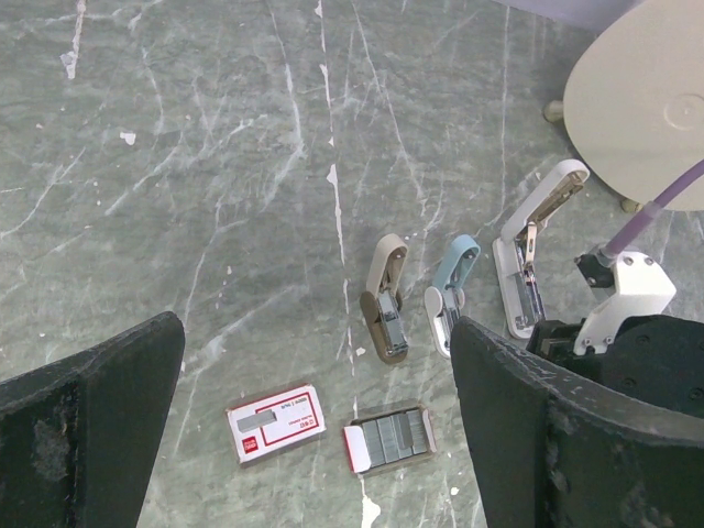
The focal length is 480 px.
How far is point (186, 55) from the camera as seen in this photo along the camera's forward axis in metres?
0.423

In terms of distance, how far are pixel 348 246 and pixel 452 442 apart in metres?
0.195

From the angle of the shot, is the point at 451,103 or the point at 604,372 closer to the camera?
the point at 604,372

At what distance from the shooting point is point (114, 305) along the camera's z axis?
33.8cm

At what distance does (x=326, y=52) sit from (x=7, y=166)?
310mm

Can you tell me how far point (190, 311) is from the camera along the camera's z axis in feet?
1.177

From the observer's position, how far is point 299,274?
40.4 centimetres

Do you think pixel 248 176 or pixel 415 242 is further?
pixel 415 242

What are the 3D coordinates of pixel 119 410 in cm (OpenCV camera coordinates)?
(-5.1, 3.2, 10.2)

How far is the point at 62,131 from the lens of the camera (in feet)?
1.178

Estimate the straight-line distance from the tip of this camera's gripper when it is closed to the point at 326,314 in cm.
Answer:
25.6

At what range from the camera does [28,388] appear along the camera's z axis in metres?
0.083

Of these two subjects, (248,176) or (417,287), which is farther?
(417,287)

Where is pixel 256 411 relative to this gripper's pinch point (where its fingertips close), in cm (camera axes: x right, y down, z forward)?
(-5.8, 8.9, 19.3)

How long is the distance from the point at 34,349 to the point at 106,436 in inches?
10.57

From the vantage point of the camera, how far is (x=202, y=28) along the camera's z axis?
438mm

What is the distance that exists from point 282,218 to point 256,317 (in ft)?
0.298

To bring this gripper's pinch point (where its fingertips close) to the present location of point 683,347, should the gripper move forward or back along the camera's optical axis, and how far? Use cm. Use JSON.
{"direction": "forward", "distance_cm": 8.1}

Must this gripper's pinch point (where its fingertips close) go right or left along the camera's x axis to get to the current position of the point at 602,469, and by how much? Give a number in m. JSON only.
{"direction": "right", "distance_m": 0.046}

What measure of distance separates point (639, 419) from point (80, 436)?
9.6 cm

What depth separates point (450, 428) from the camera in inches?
16.48

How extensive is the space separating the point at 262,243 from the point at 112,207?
119 mm

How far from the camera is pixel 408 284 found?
1.461 ft

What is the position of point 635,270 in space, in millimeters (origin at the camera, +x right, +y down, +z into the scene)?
(185, 4, 315)

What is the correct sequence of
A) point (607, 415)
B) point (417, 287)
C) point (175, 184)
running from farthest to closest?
point (417, 287), point (175, 184), point (607, 415)

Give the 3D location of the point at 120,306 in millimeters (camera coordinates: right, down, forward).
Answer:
(-169, 31, 339)

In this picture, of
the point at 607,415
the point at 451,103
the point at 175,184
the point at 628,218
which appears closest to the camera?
the point at 607,415
